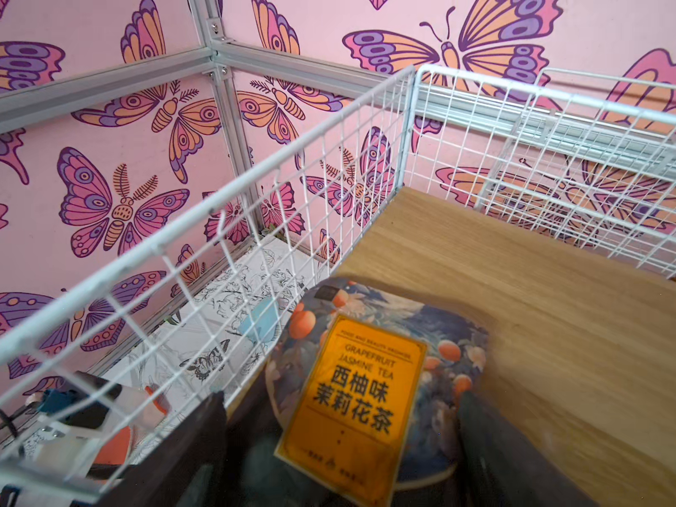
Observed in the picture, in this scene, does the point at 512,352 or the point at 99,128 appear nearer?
the point at 512,352

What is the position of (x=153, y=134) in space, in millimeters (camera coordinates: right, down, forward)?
(-327, -198, 508)

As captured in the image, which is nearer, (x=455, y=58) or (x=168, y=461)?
(x=168, y=461)

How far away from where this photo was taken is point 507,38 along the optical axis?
311 millimetres

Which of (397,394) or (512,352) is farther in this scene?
(512,352)

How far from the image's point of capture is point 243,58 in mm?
494

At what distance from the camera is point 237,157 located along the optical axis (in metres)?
0.658

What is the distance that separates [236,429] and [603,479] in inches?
4.61

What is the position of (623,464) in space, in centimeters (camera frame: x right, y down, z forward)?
(9.3, 6.4, 9.2)

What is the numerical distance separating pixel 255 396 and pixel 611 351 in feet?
0.473

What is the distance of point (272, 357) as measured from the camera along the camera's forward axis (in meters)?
0.111

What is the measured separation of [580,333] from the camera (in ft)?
0.404

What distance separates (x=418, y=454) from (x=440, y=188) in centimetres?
42.4

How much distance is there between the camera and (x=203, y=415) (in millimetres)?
84

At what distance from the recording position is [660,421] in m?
0.100

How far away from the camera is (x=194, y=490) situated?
80 millimetres

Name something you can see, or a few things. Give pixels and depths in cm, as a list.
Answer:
- orange-label tea bag [361,395]: 9.5 cm
